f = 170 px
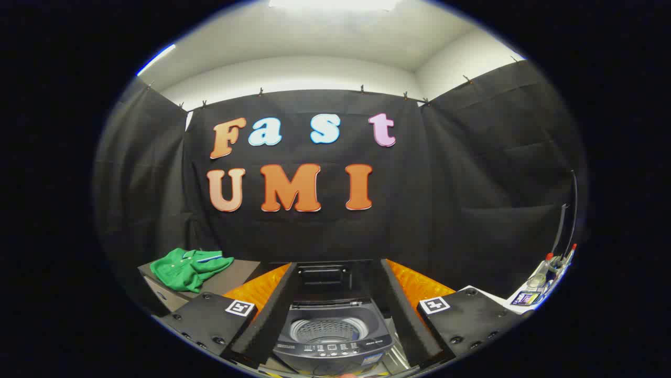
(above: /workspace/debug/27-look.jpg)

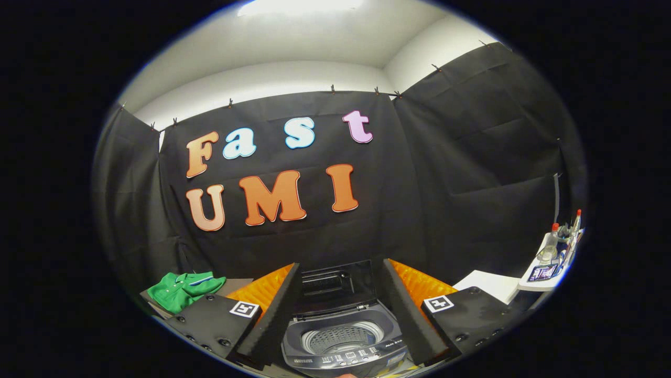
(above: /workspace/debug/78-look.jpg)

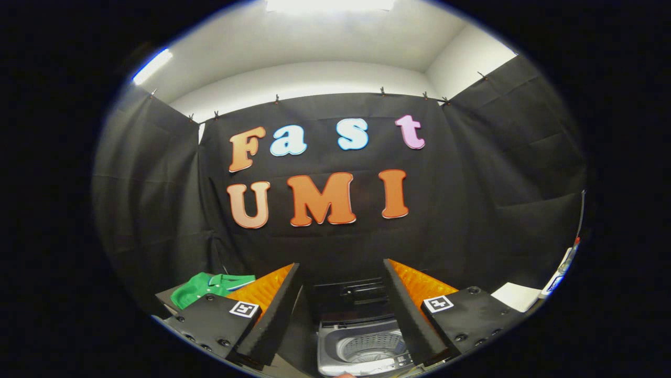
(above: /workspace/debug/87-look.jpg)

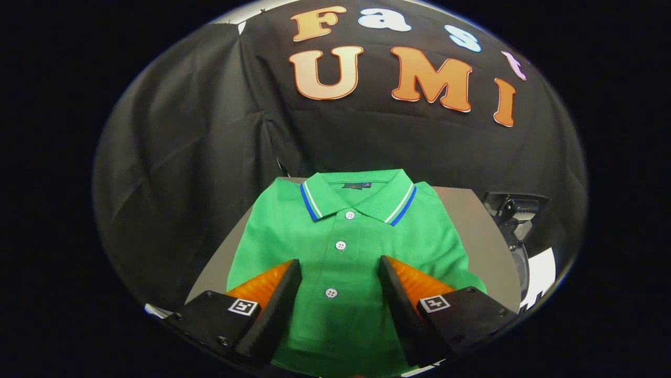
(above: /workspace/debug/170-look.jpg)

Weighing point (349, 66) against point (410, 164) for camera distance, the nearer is point (349, 66).
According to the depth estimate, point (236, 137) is 25 inches from the camera.
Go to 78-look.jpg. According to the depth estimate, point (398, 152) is 47 inches from the camera.
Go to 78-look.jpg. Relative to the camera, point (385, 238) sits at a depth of 42 inches.
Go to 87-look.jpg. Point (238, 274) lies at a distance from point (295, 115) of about 54 inches.
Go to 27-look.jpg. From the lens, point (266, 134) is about 40 inches away.
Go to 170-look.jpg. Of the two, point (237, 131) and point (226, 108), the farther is point (237, 131).
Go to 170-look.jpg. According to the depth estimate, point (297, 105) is 27 inches from the camera.
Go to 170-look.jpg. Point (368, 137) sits 30 inches from the camera.
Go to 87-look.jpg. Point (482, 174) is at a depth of 33 inches.
